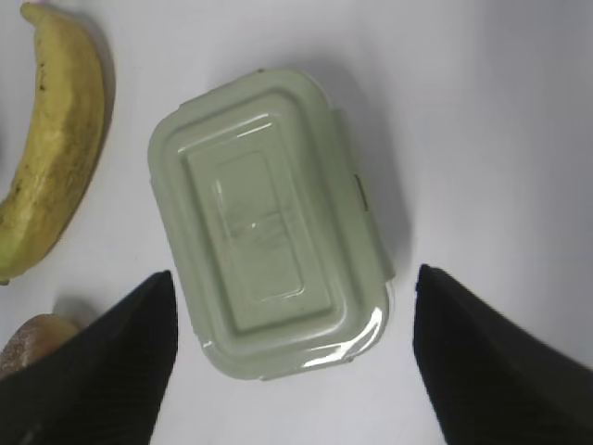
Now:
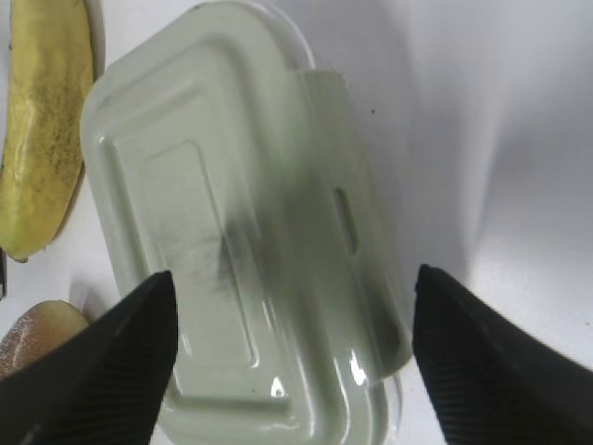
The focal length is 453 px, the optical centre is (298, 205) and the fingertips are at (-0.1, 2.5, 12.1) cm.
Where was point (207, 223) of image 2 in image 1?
[268, 203]
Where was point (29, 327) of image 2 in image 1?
[32, 336]
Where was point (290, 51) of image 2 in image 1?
[324, 97]
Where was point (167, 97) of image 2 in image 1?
[244, 123]
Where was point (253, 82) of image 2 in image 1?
[307, 114]
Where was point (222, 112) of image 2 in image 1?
[286, 132]
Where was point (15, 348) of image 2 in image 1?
[20, 356]
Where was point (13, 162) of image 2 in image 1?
[32, 185]
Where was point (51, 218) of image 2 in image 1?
[49, 237]
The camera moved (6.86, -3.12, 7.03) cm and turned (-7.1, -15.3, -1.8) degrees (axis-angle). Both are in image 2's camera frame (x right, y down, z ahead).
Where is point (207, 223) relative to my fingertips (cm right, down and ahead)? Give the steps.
In image 1: (268, 203)
Lens distortion: small
With the camera's turn undone = (268, 203) rotated by (7.1, 15.3, 1.8) degrees = (392, 147)
Parallax in x = 392 - 207 = 185 px
Pixels from centre = 392 - 298 = 94 px
Depth = (focal length · move right - pixels from centre · move ahead) / parallax = (453 · 6.86 - 94 · 7.03) / 185 = (3107.58 - 660.82) / 185 = 2446.76 / 185 = 13.2 cm
Right of the camera = (x - centre x) · depth / focal length = (207 - 298) · 13.2 / 453 = -2.7 cm
Down from the camera = (y - centre y) · depth / focal length = (223 - 205) · 13.2 / 453 = 0.5 cm
From the fingertips = (right, down, depth) - fingertips = (-2.7, 0.5, 13.2) - (-0.1, 2.5, 12.1) = (-2.6, -2.0, 1.1) cm
Between the fingers? no
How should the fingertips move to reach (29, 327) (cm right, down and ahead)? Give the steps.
In image 1: (32, 336)
Lens distortion: small
With the camera's turn undone = (32, 336) rotated by (7.1, 15.3, 1.8) degrees = (177, 261)
Parallax in x = 177 - 29 = 148 px
Pixels from centre = 177 - 298 = -121 px
Depth = (focal length · move right - pixels from centre · move ahead) / parallax = (453 · 6.86 - (-121) · 7.03) / 148 = (3107.58 - (-850.63)) / 148 = 3958.21 / 148 = 26.7 cm
Right of the camera ≈ -15.6 cm
Down from the camera ≈ 7.1 cm
From the fingertips = (right, down, depth) - fingertips = (-15.6, 7.1, 26.7) - (-0.1, 2.5, 12.1) = (-15.5, 4.6, 14.6) cm
Between the fingers? no
